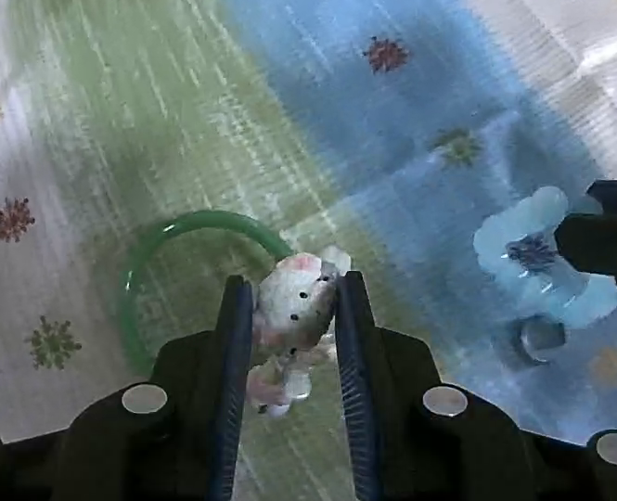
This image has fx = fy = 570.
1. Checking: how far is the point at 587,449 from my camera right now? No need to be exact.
7cm
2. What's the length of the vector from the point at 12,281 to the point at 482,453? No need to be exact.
20cm
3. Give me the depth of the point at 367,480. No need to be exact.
8cm
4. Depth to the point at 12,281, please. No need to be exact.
22cm
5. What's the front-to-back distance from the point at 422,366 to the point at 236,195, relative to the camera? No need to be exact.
14cm
